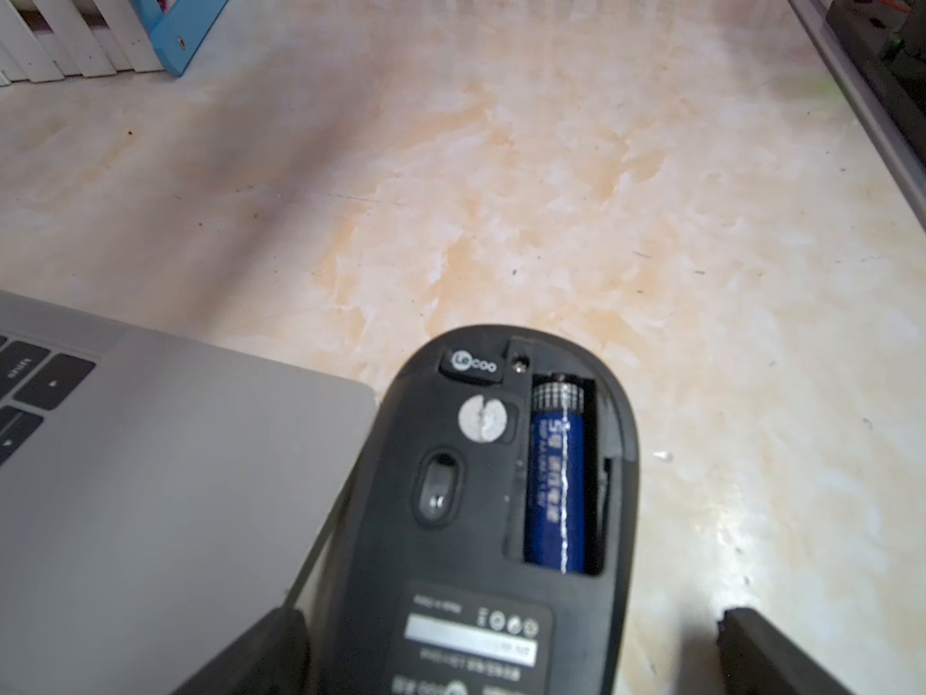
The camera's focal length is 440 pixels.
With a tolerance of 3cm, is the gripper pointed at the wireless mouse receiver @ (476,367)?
No

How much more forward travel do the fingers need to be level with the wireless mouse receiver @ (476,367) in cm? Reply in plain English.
About 2.7cm along the axis.

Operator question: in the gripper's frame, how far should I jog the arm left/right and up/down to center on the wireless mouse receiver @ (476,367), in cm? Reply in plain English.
Move the gripper 0.6cm left and 4.8cm up.

